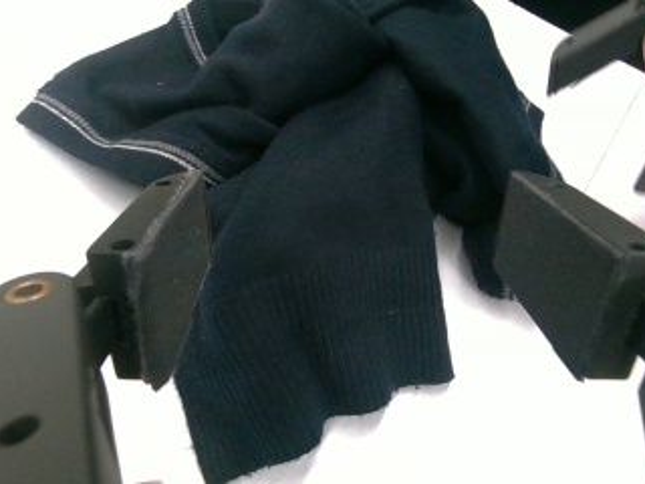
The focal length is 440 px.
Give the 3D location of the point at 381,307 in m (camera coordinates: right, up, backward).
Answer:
(0.028, -0.030, -0.203)

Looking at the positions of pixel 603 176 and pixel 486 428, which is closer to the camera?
pixel 486 428

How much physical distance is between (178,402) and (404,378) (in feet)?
0.346

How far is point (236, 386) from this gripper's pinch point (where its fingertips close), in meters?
0.100

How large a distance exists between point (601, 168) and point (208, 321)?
12.48 inches

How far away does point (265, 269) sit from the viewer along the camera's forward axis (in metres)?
0.173

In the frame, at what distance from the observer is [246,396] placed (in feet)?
0.575

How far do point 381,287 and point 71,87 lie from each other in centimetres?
21.5

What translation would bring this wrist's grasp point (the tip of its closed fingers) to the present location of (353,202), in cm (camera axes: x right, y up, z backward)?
(0.8, 1.2, -8.2)

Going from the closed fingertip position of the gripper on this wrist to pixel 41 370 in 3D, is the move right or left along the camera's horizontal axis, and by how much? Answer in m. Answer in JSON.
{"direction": "left", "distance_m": 0.043}

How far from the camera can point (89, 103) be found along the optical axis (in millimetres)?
254

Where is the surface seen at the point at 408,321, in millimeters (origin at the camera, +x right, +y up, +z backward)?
(41, -38, -209)

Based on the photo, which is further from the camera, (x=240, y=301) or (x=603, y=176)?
(x=603, y=176)

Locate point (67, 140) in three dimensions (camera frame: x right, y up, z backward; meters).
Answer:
(-0.142, 0.057, -0.244)

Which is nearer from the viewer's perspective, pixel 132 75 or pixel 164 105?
pixel 164 105

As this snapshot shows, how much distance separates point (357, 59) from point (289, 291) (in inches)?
4.68

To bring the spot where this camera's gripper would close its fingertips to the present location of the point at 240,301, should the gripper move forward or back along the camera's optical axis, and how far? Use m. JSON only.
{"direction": "forward", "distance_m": 0.065}

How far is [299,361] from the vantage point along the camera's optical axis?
181mm

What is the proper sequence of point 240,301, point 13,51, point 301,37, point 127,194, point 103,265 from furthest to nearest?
1. point 13,51
2. point 127,194
3. point 301,37
4. point 240,301
5. point 103,265

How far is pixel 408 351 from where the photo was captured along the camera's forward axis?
0.210 m

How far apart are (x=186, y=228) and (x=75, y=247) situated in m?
0.158

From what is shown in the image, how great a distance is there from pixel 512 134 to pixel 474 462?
158mm

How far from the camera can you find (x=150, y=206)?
0.093 meters

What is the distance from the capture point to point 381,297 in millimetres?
201

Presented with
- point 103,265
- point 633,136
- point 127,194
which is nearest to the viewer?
point 103,265

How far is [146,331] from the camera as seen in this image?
82mm

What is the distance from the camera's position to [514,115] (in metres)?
0.216
